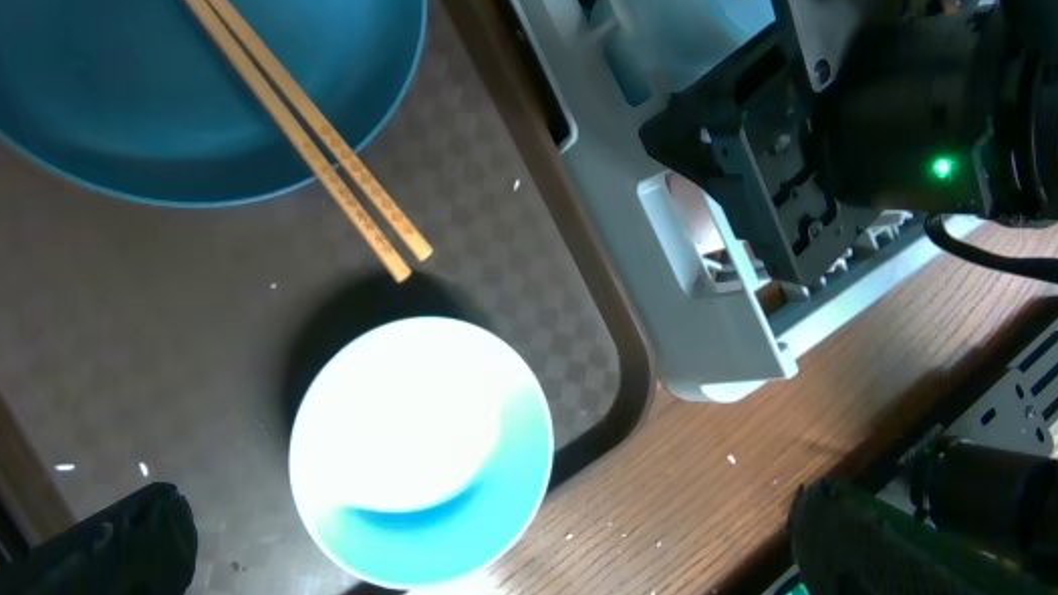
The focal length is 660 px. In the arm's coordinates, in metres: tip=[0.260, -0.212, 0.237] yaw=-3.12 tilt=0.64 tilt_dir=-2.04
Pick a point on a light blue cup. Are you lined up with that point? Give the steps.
Light blue cup: at (418, 547)
Spot straight below the gripper: (329, 401)
Offset right in the picture ~ 0.045 m
Offset up in the picture ~ -0.072 m
Picture right, in the arm's axes = (cos(yaw), sin(yaw)) = (cos(-3.12), sin(-3.12)) = (-1.000, -0.022)
Picture up, in the arm's axes = (-sin(yaw), cos(yaw)) = (0.022, -1.000)
Move = offset right * picture right + offset up * picture up = 0.045 * (-1.000, -0.022) + (-0.072) * (0.022, -1.000) = (-0.047, 0.071) m
Target = tip + move = (0.260, -0.212) + (-0.047, 0.071) = (0.213, -0.141) m
Distance to move = sqrt((-0.047)**2 + 0.071**2) = 0.085 m
Lined up (within 0.02 m)? 0.085 >= 0.02, so no
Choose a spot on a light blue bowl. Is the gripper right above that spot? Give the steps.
Light blue bowl: at (69, 47)
Spot straight below the gripper: (329, 401)
Offset right in the picture ~ -0.120 m
Offset up in the picture ~ 0.160 m
Picture right, in the arm's axes = (cos(yaw), sin(yaw)) = (cos(-3.12), sin(-3.12)) = (-1.000, -0.022)
Picture up, in the arm's axes = (-sin(yaw), cos(yaw)) = (0.022, -1.000)
Move = offset right * picture right + offset up * picture up = -0.120 * (-1.000, -0.022) + 0.160 * (0.022, -1.000) = (0.124, -0.157) m
Target = tip + move = (0.260, -0.212) + (0.124, -0.157) = (0.384, -0.369) m
Distance to move = sqrt(0.124**2 + (-0.157)**2) = 0.200 m
Lined up (within 0.02 m)? 0.200 >= 0.02, so no
